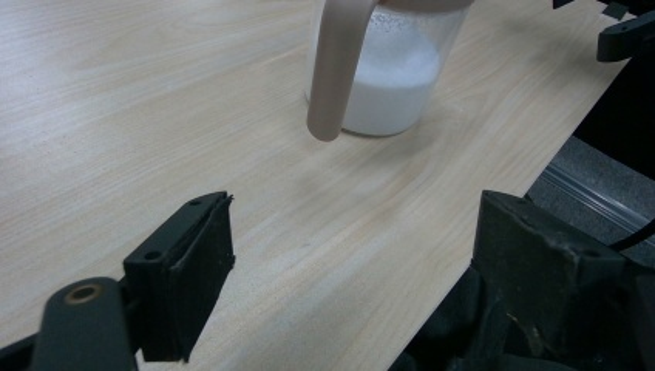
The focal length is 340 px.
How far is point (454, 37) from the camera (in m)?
0.173
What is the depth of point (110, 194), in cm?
15.7
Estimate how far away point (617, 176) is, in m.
1.052
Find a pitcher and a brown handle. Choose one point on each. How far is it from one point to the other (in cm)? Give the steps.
Pitcher: at (383, 40), depth ≈ 15.9 cm
Brown handle: at (328, 112), depth ≈ 15.5 cm
Offset in the image plane ≈ 4.4 cm
Depth offset = 15.9 - 15.5 = 0.4 cm
Total distance = √(offset in the image plane² + depth offset²) = √(4.4² + 0.4²) = 4.4 cm
